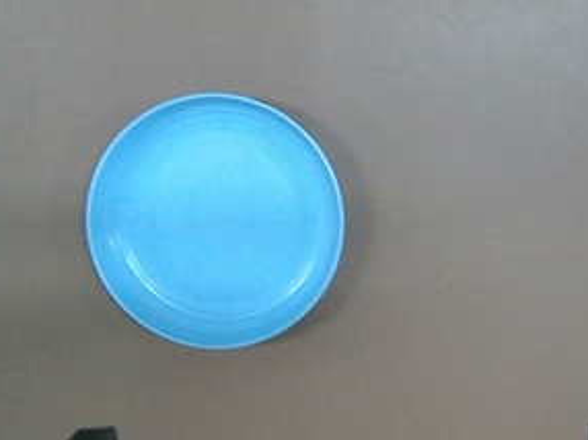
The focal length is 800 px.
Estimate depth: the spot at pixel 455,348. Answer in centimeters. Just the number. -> 63.8
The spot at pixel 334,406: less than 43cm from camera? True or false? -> false
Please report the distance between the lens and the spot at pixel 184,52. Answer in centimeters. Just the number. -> 63.0
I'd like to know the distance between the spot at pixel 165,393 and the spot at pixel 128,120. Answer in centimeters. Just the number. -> 22.2
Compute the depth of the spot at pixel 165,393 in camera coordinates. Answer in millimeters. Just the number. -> 676
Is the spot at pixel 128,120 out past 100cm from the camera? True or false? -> false
